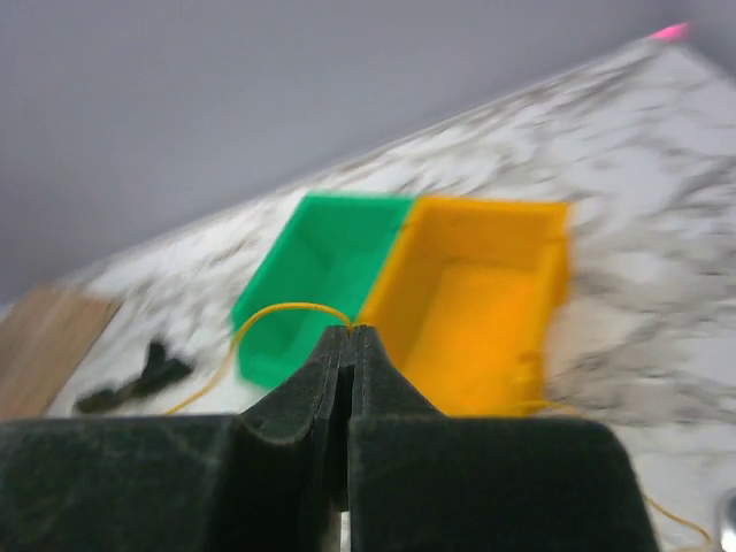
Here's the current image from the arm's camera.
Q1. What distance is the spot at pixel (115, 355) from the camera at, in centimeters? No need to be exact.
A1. 53

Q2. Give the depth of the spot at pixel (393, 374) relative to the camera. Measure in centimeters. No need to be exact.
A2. 10

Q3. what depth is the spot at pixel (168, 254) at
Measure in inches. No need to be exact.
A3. 24

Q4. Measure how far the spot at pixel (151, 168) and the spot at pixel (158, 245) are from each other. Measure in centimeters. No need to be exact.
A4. 12

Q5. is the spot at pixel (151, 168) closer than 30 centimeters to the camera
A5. nope

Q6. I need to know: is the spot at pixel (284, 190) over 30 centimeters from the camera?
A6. yep

